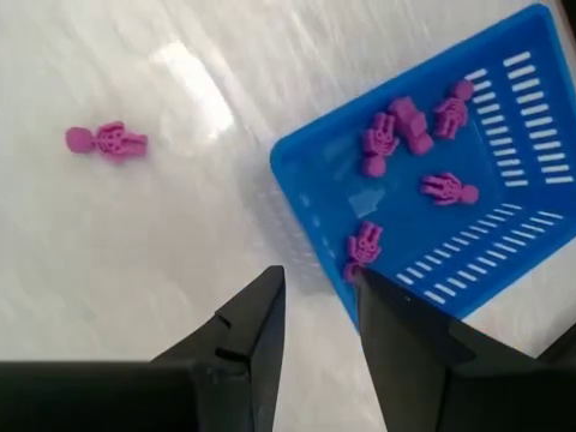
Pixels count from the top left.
Give me the depth of the point at (x=377, y=40). I need it in inches. Digits only.
9.1
If I'm looking through this camera, how far away is the point at (x=436, y=107) in inches? Digits only.
8.7
From this vantage point, how far off is the blue tray at pixel (x=522, y=228) in inches? Digits only.
8.3
Depth to the point at (x=66, y=70), please. I need it in inches. Digits only.
7.4
